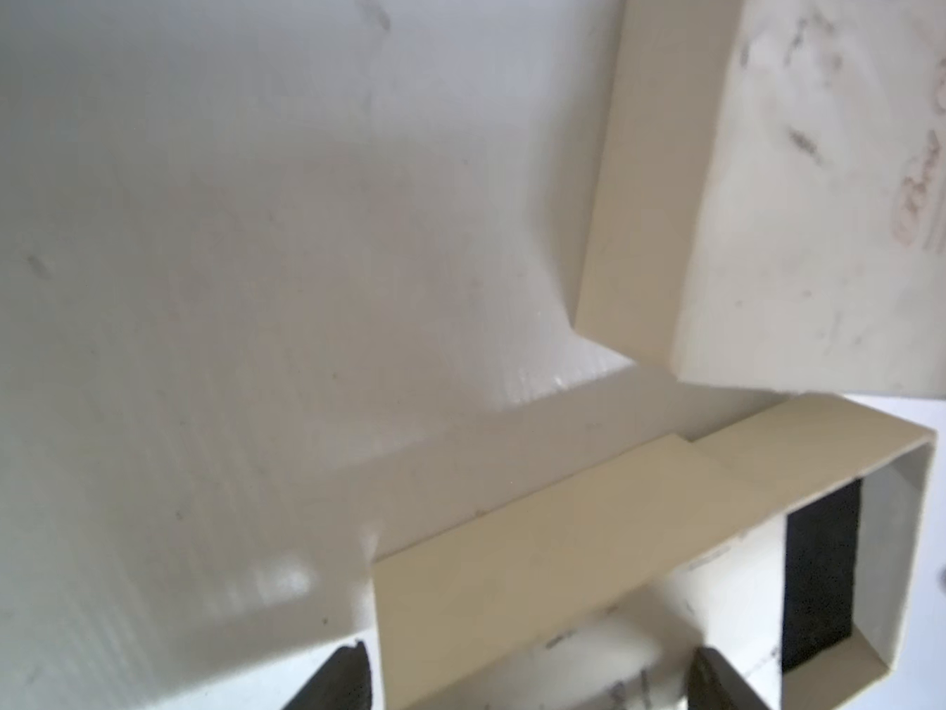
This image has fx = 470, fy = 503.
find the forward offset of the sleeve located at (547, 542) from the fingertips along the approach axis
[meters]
0.010 meters
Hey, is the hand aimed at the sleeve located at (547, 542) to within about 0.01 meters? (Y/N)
N
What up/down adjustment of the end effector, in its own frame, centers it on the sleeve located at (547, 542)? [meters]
0.022 meters up
